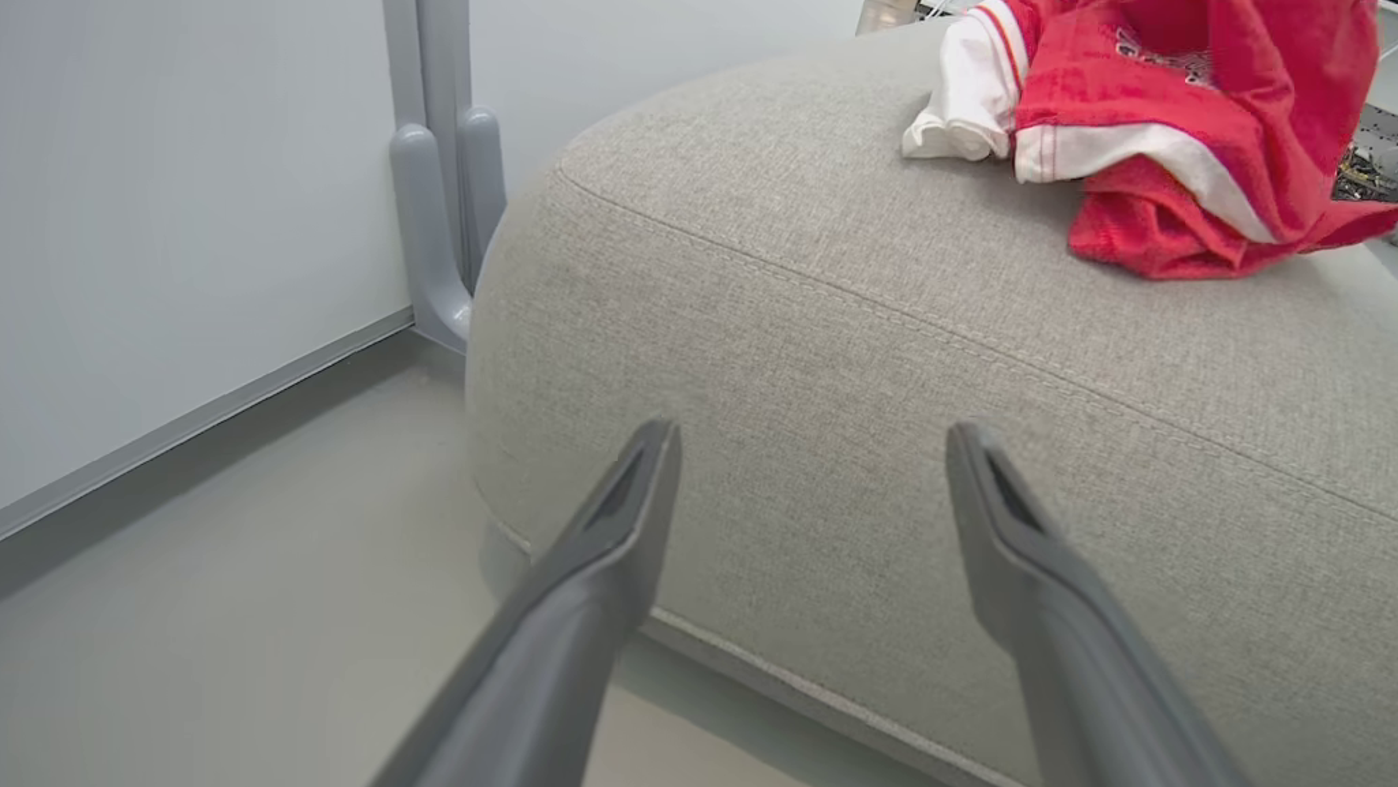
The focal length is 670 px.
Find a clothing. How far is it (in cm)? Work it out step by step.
Pixel: (1188, 101)
Endpoints: (924, 108), (1361, 108)
Size in the image = 1361 - 924 = 437 px
True size ≈ 18.8 cm
Depth = focal length × true size / size in the image = 670 × 18.8 / 437 = 28.8 cm
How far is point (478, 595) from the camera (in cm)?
47.0
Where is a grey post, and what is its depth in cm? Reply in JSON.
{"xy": [431, 212], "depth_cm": 53.8}
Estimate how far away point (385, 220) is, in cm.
51.9
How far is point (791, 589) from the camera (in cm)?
31.7
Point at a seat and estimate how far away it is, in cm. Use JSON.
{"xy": [1011, 388], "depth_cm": 25.8}
